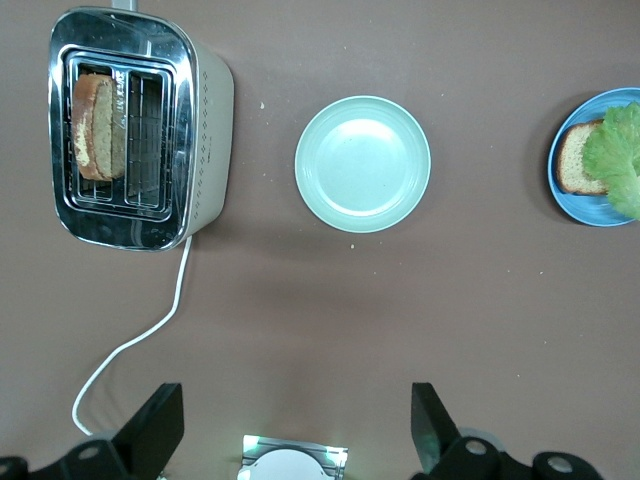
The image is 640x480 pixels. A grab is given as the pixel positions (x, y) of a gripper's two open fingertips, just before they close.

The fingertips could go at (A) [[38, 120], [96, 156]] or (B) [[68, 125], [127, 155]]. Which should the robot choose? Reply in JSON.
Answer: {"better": "B", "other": "finger_hits_object"}

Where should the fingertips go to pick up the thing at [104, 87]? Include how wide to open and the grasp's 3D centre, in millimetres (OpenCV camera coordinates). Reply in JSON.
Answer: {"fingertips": [[68, 125], [129, 123]], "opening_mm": 63, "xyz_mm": [-227, -121, 388]}

